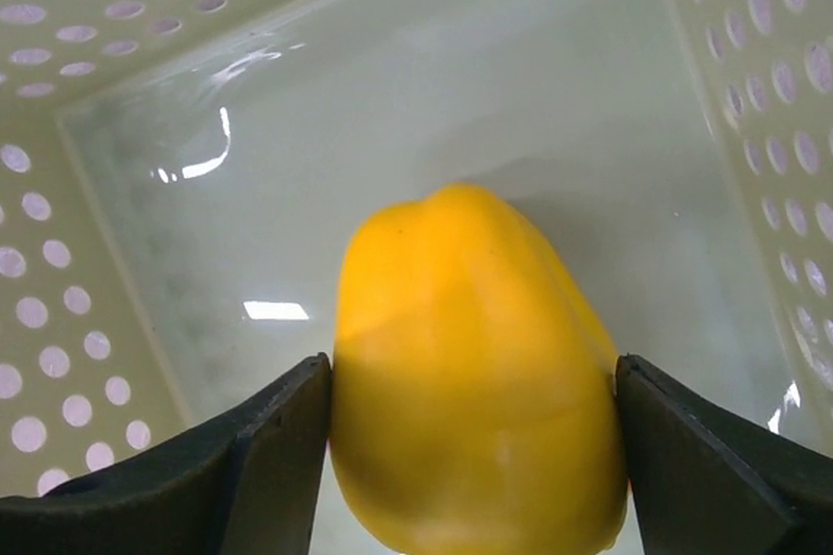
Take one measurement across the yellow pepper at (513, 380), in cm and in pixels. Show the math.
Physical span ≈ 5.9 cm
Edge pixels: (333, 380), (612, 380)
Span in the image = 612 − 333 = 279 px
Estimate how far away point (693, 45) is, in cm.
17.1
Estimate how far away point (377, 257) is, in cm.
14.3
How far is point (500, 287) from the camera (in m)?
0.132
